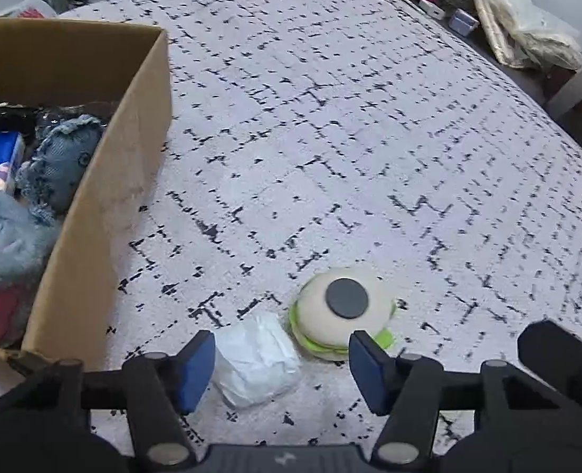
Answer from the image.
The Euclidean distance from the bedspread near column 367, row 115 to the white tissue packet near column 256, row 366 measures 25.3 centimeters.
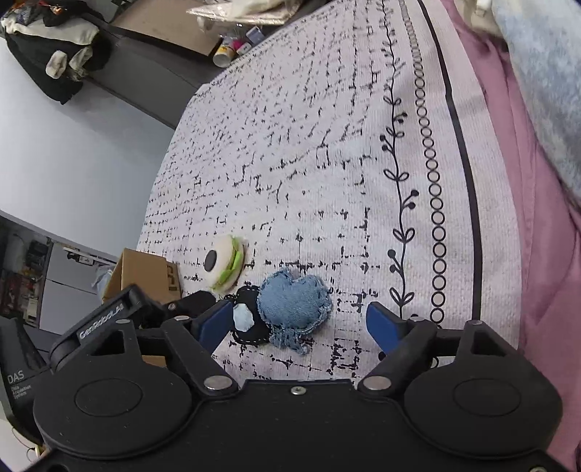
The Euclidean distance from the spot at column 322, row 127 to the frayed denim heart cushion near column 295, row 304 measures 17.4 centimeters.
